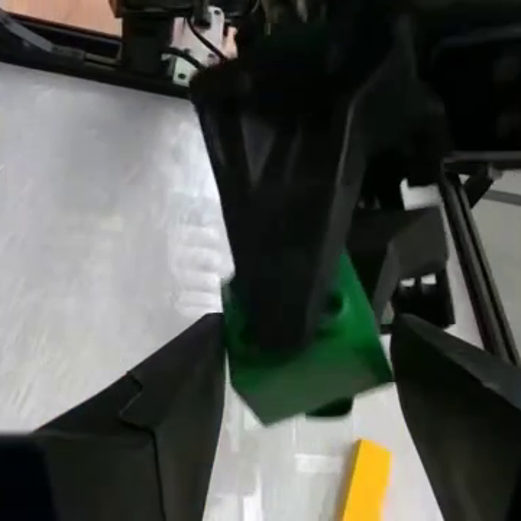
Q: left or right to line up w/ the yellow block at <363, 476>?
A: Easy: right.
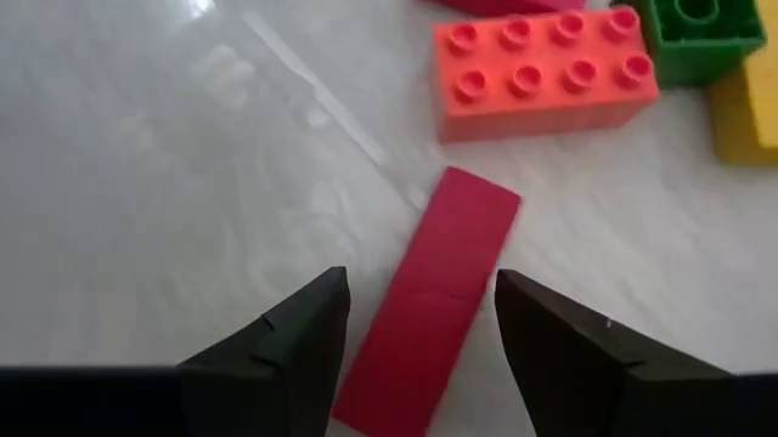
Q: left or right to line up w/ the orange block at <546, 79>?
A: Easy: right.
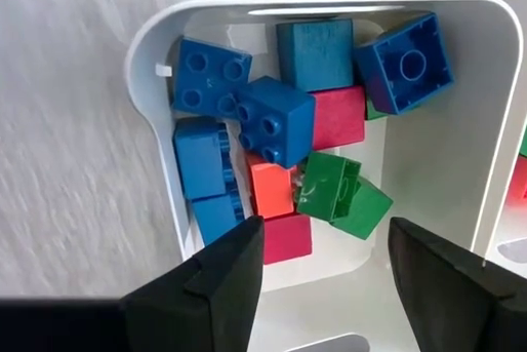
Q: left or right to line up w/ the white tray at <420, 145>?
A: Easy: right.
